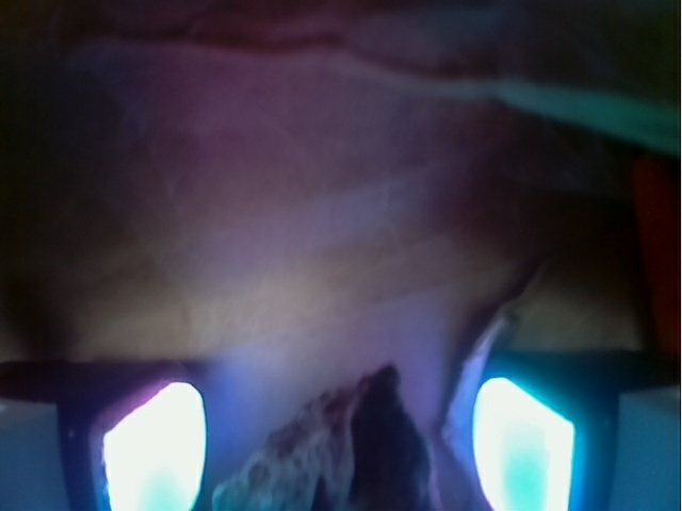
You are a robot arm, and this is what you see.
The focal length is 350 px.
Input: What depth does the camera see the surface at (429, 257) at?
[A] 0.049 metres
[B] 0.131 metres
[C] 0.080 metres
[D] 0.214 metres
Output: C
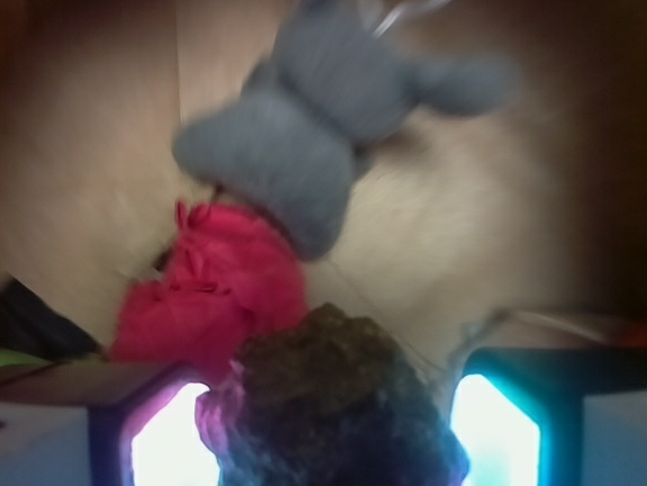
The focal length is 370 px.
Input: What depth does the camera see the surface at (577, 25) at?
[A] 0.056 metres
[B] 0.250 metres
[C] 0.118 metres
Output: C
